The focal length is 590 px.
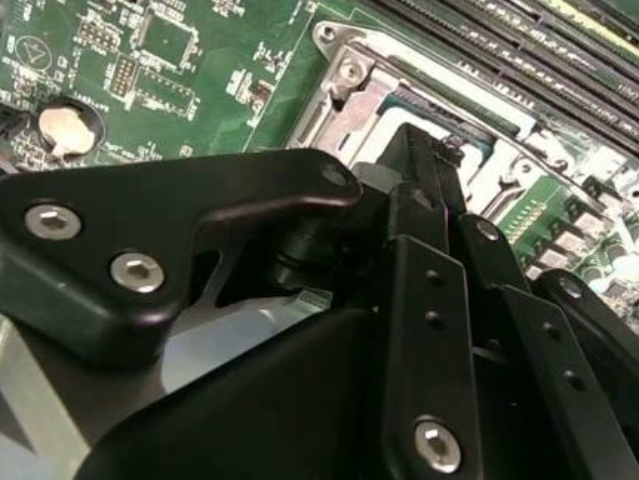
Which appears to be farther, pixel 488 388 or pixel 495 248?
pixel 495 248

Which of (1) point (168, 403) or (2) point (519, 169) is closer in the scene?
(1) point (168, 403)

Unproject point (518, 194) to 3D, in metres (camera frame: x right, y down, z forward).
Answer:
(0.072, -0.016, 0.207)

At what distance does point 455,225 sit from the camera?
0.411 ft

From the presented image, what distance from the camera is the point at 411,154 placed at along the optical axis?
0.143m

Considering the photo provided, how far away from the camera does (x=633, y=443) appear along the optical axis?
94 mm

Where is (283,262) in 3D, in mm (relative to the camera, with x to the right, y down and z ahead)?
(-6, 4, 107)

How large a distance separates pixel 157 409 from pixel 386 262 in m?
0.044

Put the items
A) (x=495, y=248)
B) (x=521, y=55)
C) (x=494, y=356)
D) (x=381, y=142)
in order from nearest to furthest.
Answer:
(x=494, y=356) → (x=495, y=248) → (x=521, y=55) → (x=381, y=142)

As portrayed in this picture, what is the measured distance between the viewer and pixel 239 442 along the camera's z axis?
6.4 centimetres

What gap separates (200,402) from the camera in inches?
2.63

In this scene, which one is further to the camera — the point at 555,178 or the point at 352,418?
the point at 555,178

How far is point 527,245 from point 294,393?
17.7 centimetres

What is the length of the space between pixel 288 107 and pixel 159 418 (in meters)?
0.155

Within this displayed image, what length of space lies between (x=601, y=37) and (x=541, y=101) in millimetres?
26

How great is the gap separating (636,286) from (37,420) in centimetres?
22.9

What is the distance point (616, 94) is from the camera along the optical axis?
17.8 centimetres

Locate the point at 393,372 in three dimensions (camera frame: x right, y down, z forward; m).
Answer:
(0.009, 0.016, 0.071)

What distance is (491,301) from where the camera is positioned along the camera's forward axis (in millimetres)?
101

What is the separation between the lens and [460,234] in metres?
0.121

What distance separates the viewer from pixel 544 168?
20.1cm

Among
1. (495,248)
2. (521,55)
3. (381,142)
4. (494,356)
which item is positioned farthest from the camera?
(381,142)
